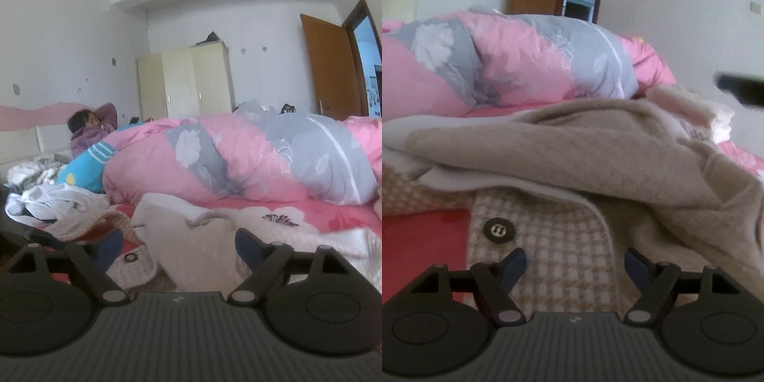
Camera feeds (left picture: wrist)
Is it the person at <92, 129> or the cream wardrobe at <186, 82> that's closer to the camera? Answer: The person.
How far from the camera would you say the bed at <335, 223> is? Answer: 474 millimeters.
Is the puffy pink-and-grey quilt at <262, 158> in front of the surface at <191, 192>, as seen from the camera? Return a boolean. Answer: True
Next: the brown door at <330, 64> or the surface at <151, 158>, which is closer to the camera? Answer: The surface at <151, 158>.
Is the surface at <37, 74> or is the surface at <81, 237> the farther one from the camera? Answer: The surface at <37, 74>.
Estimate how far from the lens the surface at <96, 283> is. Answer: 62 millimeters.
